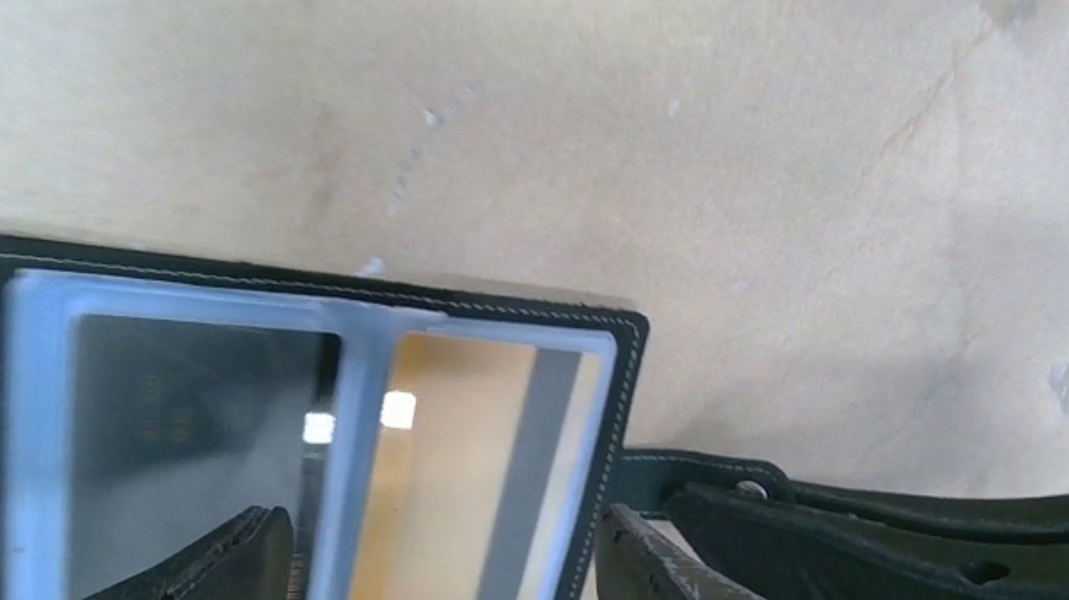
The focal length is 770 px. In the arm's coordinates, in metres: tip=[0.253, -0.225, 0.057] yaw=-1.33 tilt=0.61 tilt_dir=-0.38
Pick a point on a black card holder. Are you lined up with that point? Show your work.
Black card holder: pixel (183, 387)
Where the gripper would land if lowered vertically: (382, 444)
Error right in the image ≈ -0.043 m
Error up in the image ≈ 0.020 m
Image right, in the arm's axes = (cos(yaw), sin(yaw)) = (cos(-1.33), sin(-1.33)) = (0.238, -0.971)
Image up, in the arm's axes = (-sin(yaw), cos(yaw)) = (0.971, 0.238)
Move = error right × image right + error up × image up = -0.043 × (0.238, -0.971) + 0.020 × (0.971, 0.238) = (0.009, 0.047) m
Target = tip + move = (0.253, -0.225) + (0.009, 0.047) = (0.262, -0.178) m
Distance to move = √(0.009² + 0.047²) = 0.048 m
Lined up (within 0.02 m)? 0.048 ≥ 0.02, so no
